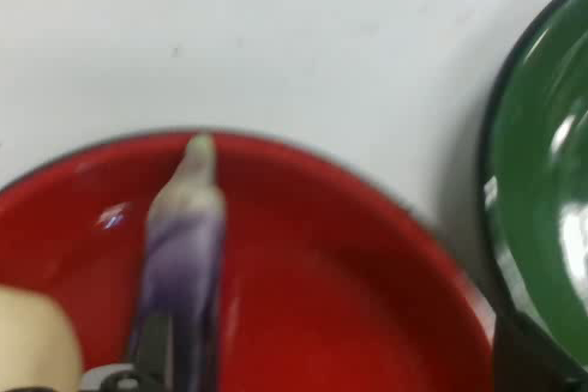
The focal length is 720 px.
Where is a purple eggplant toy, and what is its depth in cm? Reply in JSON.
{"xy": [186, 216], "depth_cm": 26.3}
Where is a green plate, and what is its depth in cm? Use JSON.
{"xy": [535, 144], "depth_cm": 27.5}
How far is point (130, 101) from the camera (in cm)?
33.4
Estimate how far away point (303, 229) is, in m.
0.282
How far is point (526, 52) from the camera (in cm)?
27.0
